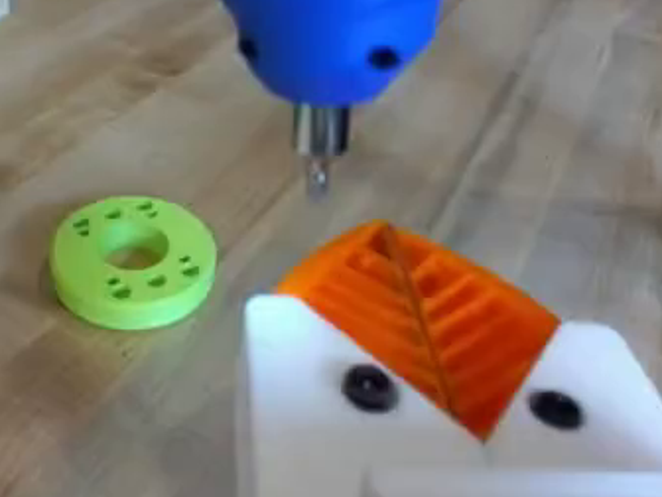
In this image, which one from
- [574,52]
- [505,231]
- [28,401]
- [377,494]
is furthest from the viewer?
[574,52]

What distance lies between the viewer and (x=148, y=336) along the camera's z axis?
1.151 feet

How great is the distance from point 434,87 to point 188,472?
0.396 meters

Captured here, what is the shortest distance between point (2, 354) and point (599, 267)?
34.2 centimetres

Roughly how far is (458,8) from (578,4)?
0.134 meters

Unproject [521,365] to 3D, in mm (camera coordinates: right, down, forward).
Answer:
(33, 21, 136)

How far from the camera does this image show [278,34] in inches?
5.14

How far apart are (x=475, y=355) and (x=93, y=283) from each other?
0.823ft

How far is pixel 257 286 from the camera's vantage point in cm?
39.0

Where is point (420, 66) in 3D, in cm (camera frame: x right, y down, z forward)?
(7.4, -15.4, 62.0)

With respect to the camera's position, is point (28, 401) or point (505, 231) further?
point (505, 231)

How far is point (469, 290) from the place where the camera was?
0.154 m

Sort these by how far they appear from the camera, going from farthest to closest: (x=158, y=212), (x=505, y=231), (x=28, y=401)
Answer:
1. (x=505, y=231)
2. (x=158, y=212)
3. (x=28, y=401)

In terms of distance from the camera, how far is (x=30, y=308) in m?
0.349

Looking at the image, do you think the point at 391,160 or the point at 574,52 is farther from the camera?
the point at 574,52

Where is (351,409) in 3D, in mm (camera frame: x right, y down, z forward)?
(3, 25, 117)

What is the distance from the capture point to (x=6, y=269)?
1.197 feet

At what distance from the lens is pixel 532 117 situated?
22.98 inches

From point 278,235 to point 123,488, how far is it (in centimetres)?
18.1

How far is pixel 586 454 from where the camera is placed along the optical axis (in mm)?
116

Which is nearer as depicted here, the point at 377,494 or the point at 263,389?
the point at 377,494

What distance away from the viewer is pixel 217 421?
0.323 m

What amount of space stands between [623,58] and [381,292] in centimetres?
62.2
